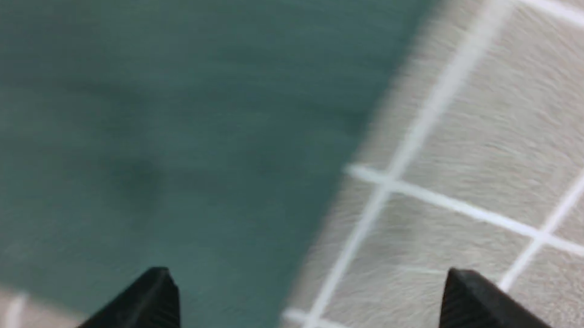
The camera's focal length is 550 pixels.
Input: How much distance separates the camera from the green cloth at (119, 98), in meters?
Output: 0.128 meters
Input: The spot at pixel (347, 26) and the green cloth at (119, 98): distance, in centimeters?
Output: 5.5 centimeters
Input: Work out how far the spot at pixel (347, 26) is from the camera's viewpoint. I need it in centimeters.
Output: 11.7 centimeters
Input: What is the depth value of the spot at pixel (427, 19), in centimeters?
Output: 11.5 centimeters
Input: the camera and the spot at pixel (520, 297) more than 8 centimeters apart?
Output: yes
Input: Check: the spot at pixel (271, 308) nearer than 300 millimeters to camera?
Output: yes
